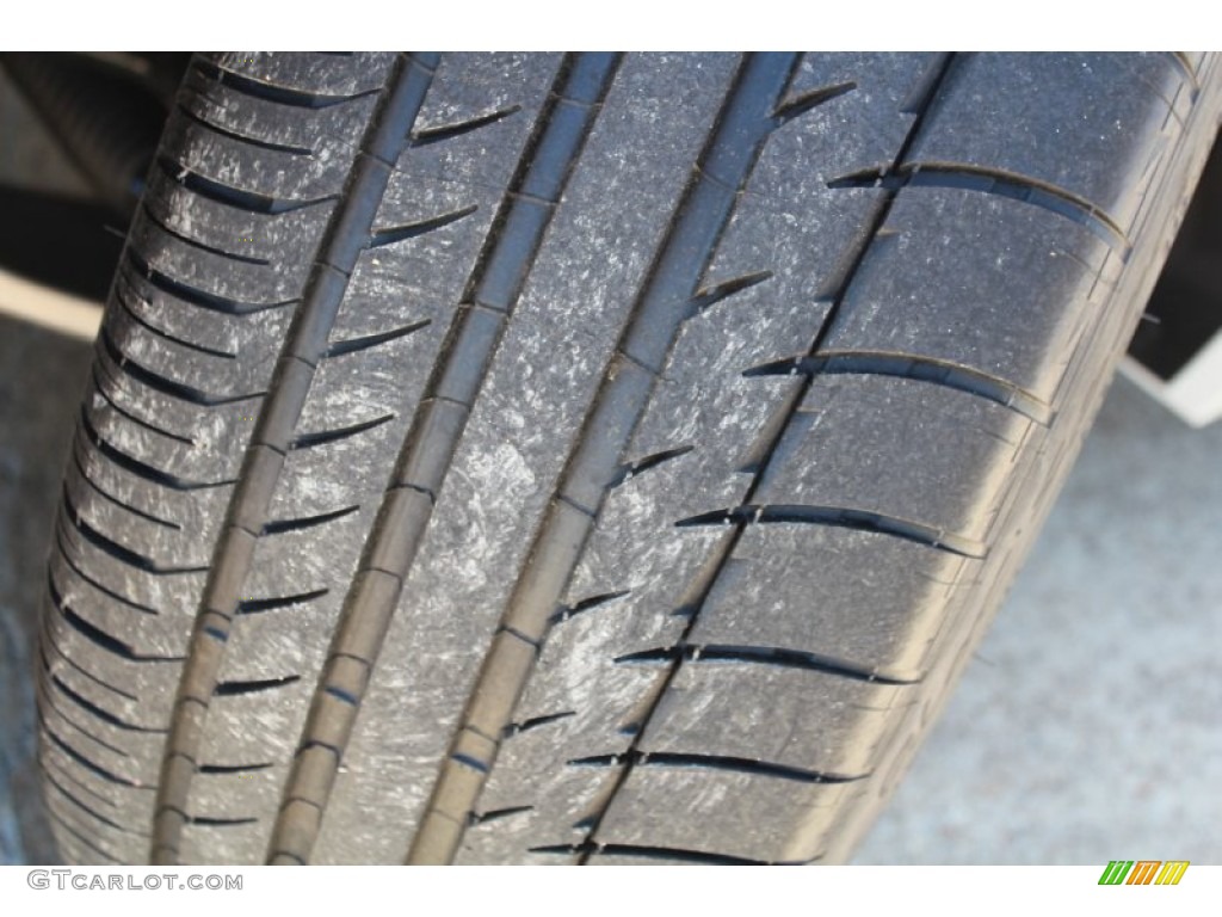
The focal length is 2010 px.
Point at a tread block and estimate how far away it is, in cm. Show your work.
Location: (887, 474)
Edges: (777, 445), (1012, 462)
Size in pixels = √((1012 - 777)² + (462 - 445)²) = 236 px
Real size ≈ 5.8 cm
Depth = focal length · real size / size in pixels = 2010 · 5.8 / 236 = 49.4 cm
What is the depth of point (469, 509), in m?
0.509
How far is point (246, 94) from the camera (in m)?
0.504
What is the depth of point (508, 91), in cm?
49.1
